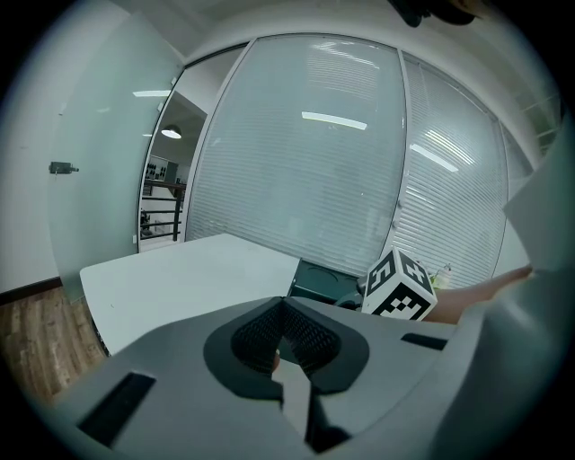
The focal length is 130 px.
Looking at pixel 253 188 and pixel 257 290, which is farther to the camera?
pixel 253 188

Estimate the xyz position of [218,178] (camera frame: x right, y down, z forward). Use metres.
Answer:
(-0.394, -0.301, 0.706)

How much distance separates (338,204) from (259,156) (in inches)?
18.19

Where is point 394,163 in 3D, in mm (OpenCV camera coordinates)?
(510, -320, 504)

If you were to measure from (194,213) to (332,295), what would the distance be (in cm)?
89.1

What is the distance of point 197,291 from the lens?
25.2 centimetres

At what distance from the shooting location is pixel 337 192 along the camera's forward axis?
0.58 m

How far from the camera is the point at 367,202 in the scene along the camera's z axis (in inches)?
21.98

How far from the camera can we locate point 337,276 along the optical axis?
36.5 cm

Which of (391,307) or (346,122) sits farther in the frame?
(346,122)

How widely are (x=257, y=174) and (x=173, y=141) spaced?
3.46 metres

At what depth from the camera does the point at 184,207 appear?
0.77 metres

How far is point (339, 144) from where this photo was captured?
21.77 inches

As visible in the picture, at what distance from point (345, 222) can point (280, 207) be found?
1.024 ft

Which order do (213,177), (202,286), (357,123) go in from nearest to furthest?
(202,286)
(357,123)
(213,177)

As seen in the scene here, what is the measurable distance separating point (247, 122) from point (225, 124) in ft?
0.53

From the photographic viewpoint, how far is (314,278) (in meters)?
0.33

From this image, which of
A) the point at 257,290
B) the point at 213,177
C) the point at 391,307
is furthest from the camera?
the point at 213,177

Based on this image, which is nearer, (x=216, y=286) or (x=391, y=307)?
(x=391, y=307)

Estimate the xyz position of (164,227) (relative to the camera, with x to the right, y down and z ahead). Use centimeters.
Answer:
(-205.9, -4.6, 183.0)

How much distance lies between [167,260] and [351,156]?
806mm

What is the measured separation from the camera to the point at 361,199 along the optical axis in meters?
0.56

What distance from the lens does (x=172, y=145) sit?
7.860 ft
